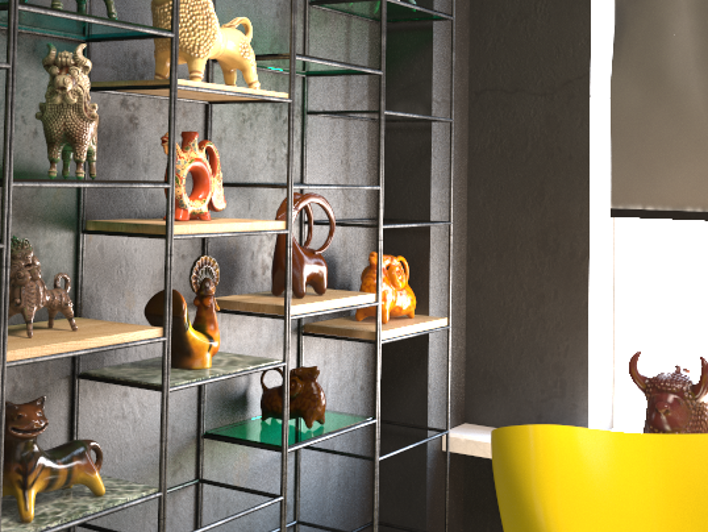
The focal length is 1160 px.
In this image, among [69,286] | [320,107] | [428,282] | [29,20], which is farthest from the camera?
[428,282]

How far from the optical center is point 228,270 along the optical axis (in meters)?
3.25

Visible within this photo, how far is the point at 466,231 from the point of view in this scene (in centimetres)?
420

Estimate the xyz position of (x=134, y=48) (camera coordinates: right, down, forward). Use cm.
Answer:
(-54, -54, 283)

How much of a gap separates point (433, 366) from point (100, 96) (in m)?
1.71

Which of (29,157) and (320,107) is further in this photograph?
(320,107)

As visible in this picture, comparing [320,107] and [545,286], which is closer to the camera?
[320,107]

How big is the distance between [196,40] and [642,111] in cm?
176

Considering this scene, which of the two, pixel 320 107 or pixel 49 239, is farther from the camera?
pixel 320 107

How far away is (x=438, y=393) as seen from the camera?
160 inches

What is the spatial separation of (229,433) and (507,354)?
1.31 metres

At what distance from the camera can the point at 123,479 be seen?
2654 mm

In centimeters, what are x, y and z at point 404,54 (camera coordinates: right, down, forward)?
(18, -72, 395)

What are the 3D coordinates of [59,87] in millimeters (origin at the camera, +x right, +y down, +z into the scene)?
(-593, -356, 2289)

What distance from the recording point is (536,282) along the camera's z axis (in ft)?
13.4

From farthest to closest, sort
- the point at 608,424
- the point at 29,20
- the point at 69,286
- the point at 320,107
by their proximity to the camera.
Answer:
the point at 608,424, the point at 320,107, the point at 69,286, the point at 29,20

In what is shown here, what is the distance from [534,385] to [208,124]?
63.7 inches

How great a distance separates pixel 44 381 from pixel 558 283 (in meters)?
1.99

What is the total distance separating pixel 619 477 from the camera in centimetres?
265

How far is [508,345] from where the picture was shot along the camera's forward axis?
4153 millimetres

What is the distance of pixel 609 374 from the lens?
13.9ft

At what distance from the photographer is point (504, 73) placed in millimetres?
4095

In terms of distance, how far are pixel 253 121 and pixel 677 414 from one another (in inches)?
53.9
